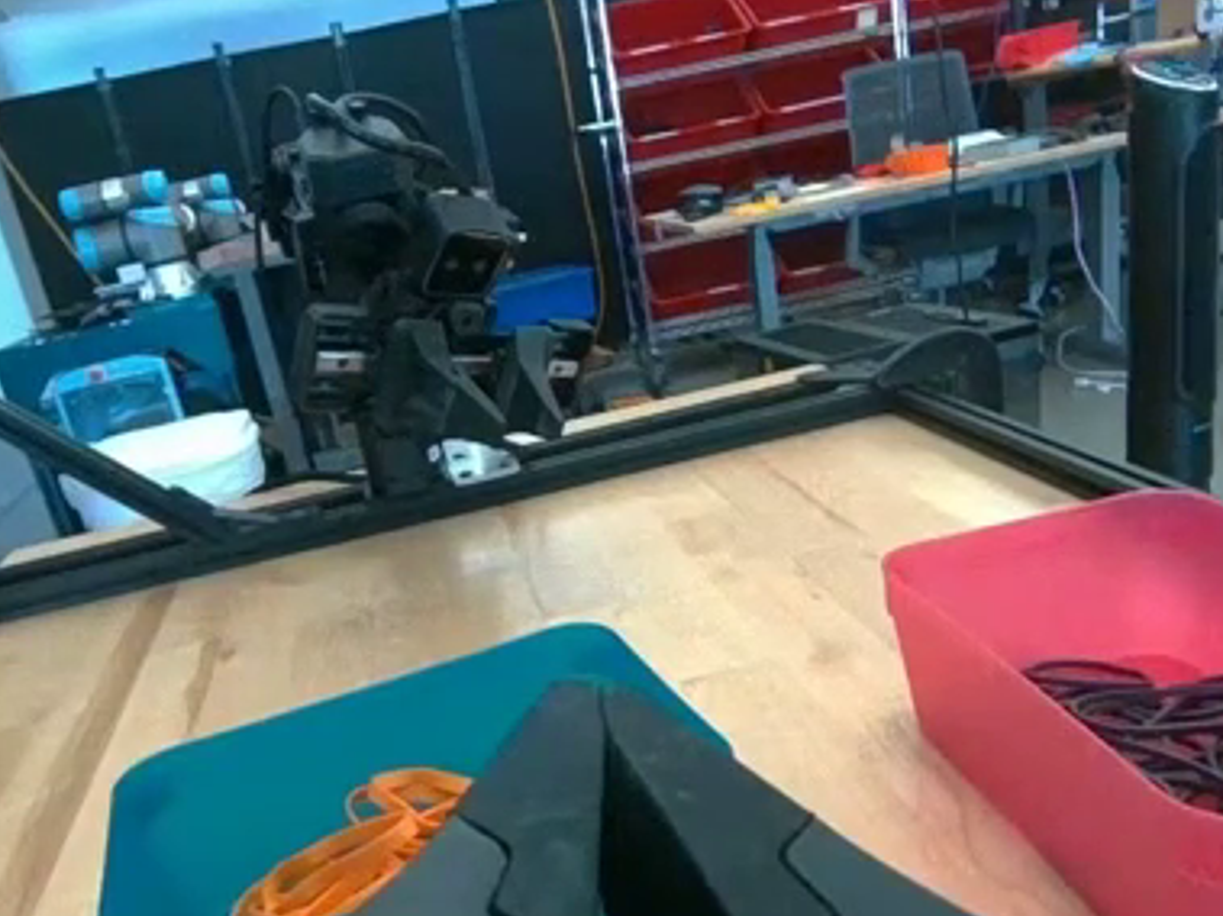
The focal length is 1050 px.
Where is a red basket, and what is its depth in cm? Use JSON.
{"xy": [679, 27], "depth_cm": 347.5}
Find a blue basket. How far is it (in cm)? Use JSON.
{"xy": [233, 798], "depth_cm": 37.9}
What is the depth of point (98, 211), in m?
2.77
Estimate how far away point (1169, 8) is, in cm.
317.6
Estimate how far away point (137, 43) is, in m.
3.96
